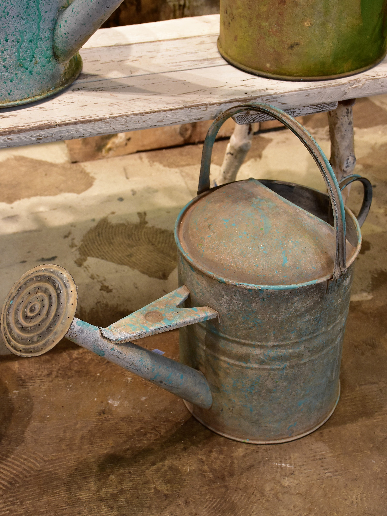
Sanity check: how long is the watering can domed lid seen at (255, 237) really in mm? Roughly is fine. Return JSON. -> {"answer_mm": 190}
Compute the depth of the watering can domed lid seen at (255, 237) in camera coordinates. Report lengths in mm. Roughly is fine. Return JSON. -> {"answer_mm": 909}
